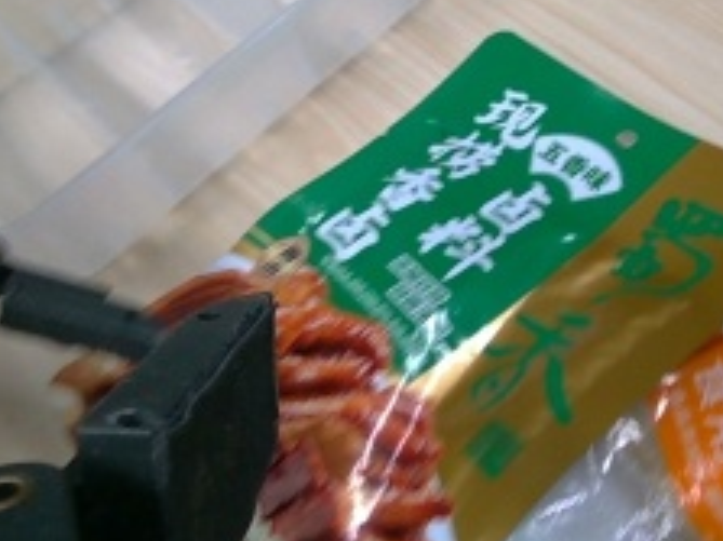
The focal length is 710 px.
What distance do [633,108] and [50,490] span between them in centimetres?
24.0

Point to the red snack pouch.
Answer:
(322, 432)

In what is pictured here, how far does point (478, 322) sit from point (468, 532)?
6.7 cm

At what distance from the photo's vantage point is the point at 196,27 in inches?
13.66

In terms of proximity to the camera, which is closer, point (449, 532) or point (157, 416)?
point (157, 416)

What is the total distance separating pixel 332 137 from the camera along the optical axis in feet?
0.978

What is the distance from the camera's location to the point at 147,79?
13.25 inches

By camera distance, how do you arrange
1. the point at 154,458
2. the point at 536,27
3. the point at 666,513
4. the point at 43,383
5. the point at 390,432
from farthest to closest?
the point at 536,27 > the point at 43,383 > the point at 390,432 > the point at 666,513 > the point at 154,458

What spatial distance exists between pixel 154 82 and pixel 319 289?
150 mm

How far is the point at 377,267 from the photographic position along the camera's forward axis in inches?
9.65

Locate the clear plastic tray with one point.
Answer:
[79,43]

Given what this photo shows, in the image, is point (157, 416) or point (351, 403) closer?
point (157, 416)

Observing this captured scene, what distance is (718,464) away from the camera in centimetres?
18.0

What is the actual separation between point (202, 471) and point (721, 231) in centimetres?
18.2

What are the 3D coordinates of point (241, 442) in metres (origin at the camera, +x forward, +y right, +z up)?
(0.087, -0.014, -0.021)

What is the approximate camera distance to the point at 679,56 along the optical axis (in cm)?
28.0

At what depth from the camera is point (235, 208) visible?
29.1cm

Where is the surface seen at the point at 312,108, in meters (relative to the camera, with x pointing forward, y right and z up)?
(0.308, -0.020, 0.069)

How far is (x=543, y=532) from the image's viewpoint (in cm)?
17.6
